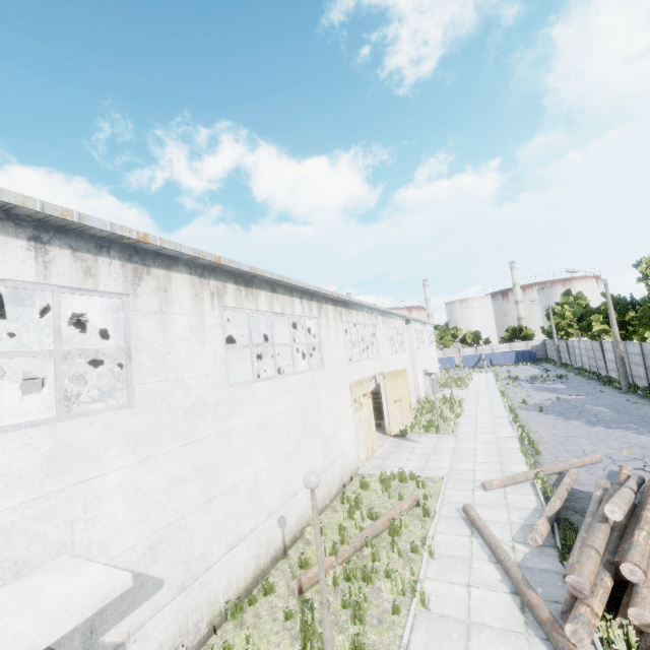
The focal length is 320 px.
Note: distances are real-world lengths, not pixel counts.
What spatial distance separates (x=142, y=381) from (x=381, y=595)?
22.8ft

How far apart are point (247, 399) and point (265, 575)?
4.48 m

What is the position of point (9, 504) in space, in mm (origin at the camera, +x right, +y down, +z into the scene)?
(-4101, 2331, 4227)

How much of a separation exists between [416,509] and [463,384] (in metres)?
29.9

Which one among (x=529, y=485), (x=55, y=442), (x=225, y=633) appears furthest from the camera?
(x=529, y=485)

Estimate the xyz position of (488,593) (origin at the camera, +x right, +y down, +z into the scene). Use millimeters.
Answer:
(3503, 5773, 6984)

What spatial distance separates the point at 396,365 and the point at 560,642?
18.7 metres

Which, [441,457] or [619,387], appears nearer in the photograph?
[441,457]

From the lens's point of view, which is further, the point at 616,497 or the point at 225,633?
the point at 616,497

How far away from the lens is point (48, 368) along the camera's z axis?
179 feet

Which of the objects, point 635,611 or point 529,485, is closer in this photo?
point 635,611

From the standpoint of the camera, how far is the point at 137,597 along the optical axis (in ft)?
18.0

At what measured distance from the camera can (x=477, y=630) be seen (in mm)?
6137

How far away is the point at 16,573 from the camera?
420 cm

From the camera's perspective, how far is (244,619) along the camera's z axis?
7039mm

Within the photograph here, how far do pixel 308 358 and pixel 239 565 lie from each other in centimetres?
646

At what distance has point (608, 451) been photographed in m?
14.0

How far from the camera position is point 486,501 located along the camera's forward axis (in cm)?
1091

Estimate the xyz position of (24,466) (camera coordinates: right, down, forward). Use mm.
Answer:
(-4076, 1924, 4414)

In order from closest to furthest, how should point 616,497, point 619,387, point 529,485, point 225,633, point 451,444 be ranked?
point 225,633 < point 616,497 < point 529,485 < point 451,444 < point 619,387

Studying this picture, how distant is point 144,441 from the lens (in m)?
5.97

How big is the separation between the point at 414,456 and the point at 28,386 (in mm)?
33571

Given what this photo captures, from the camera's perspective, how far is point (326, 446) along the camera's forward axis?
1231cm
